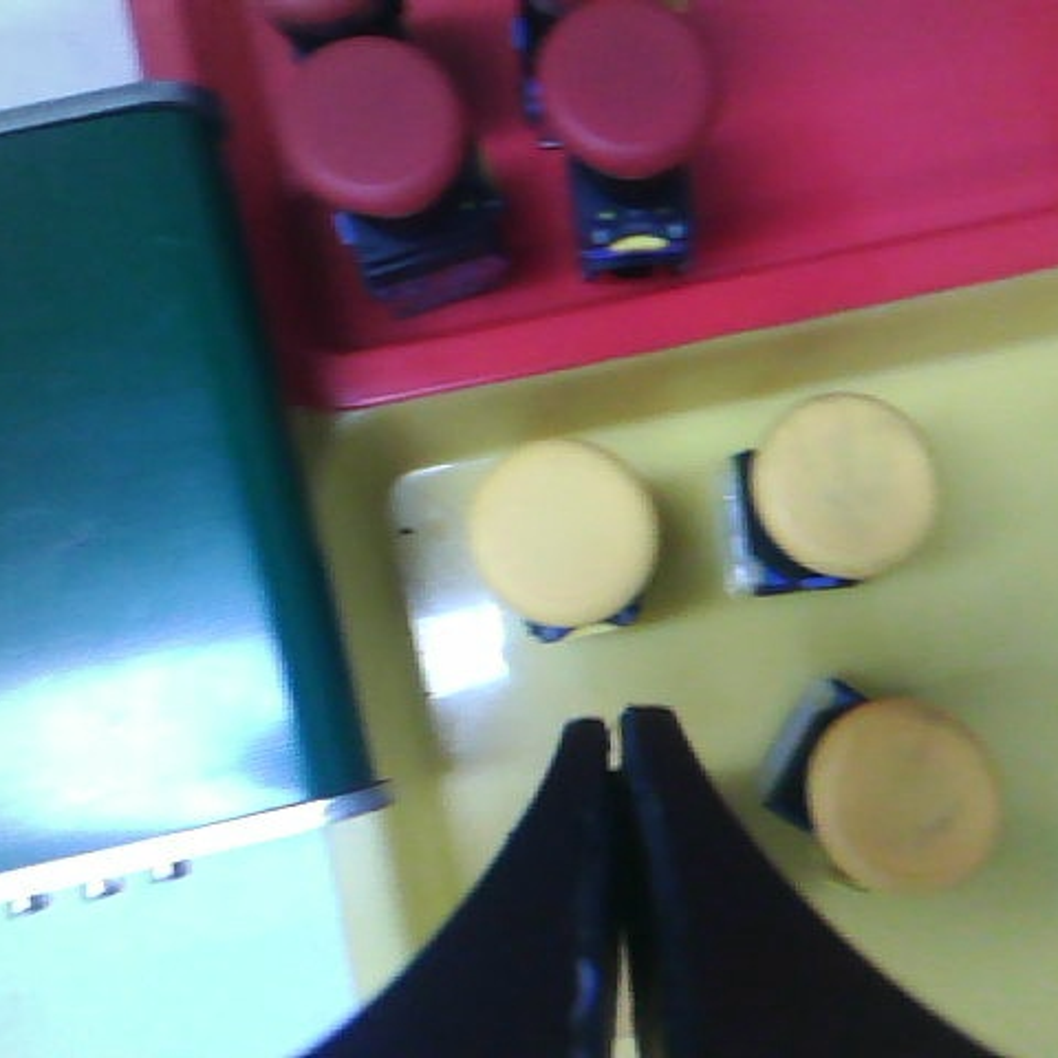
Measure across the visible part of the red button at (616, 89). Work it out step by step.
Actual size ≈ 3.6 cm
Endpoints: (543, 89), (713, 89)
Size in the image = 713 - 543 = 170 px
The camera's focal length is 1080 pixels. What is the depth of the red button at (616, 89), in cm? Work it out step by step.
Depth = focal length · actual size / size in the image = 1080 · 3.6 / 170 = 22.9 cm
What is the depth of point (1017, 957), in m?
0.282
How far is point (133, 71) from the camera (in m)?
0.308
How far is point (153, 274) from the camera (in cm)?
22.7
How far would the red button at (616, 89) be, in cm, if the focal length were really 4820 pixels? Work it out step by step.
Depth = focal length · actual size / size in the image = 4820 · 3.6 / 170 = 102.1 cm
